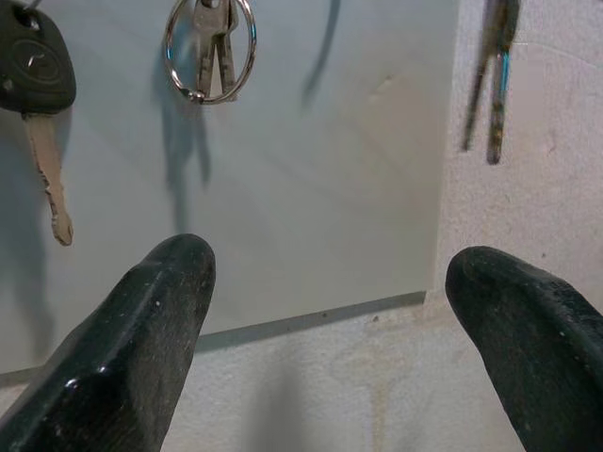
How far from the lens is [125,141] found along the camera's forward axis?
6.20 inches

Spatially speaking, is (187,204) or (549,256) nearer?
(187,204)

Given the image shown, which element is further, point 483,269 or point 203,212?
point 203,212

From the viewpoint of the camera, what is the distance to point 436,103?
210 mm

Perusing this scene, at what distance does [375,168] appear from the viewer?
8.12 inches

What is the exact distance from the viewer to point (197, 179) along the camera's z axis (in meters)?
0.17

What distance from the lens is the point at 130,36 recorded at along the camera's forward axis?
0.15 m

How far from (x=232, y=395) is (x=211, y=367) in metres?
0.02

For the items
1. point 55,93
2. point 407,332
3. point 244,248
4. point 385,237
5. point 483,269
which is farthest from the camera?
point 407,332

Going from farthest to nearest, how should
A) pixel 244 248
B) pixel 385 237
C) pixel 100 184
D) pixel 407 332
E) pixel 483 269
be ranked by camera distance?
1. pixel 407 332
2. pixel 385 237
3. pixel 244 248
4. pixel 100 184
5. pixel 483 269

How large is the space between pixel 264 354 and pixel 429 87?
17.2cm

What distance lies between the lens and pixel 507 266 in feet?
0.28

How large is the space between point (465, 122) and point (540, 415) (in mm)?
187

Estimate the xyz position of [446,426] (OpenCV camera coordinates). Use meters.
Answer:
(0.110, 0.159, 0.300)

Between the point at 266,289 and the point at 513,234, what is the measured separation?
0.586 feet

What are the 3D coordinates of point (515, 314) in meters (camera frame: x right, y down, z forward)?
(0.041, 0.018, 0.076)

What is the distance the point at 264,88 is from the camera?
6.79 inches

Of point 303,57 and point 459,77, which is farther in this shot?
point 459,77

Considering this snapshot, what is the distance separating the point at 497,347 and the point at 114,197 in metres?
0.15

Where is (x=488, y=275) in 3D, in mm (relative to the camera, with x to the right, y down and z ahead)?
(41, 12, 86)

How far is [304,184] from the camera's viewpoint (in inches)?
7.62

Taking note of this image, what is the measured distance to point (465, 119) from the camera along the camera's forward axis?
223 mm

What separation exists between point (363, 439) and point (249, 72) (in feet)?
0.82
